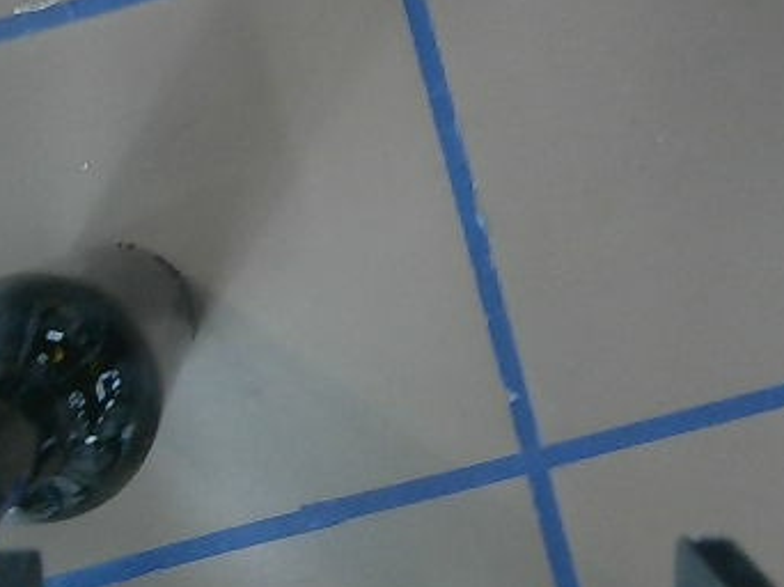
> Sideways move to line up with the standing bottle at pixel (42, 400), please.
Left: 7.2 centimeters.
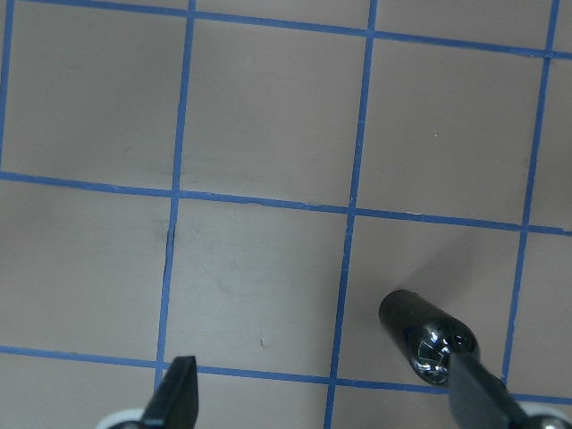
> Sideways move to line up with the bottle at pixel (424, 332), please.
Right: 12.6 centimeters.
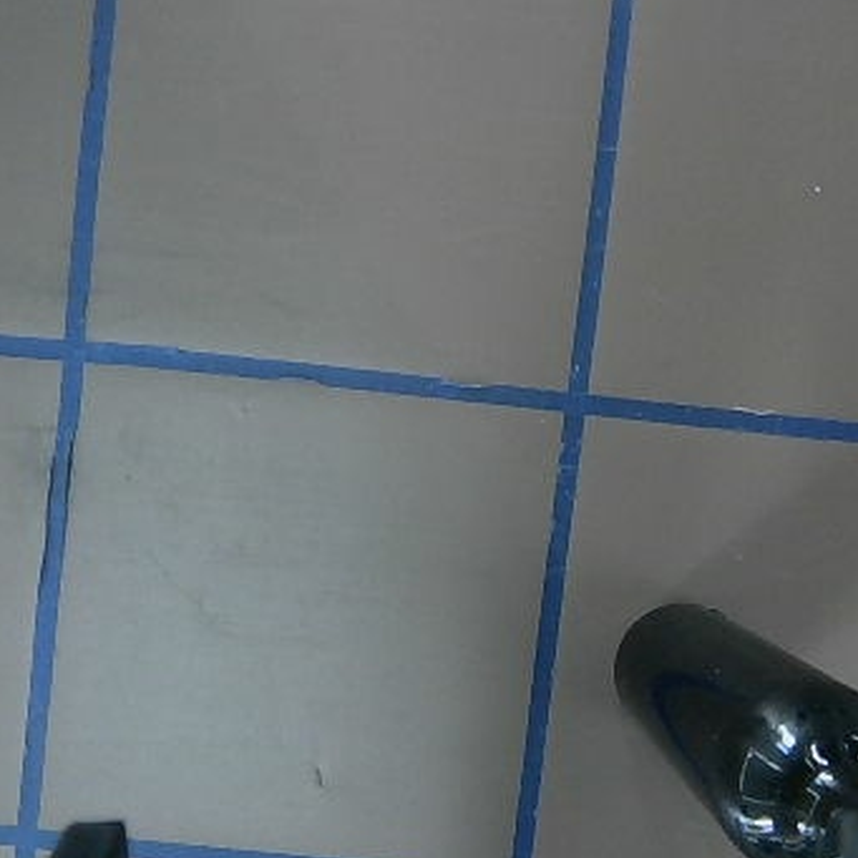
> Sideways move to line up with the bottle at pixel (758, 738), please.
Right: 12.0 centimeters.
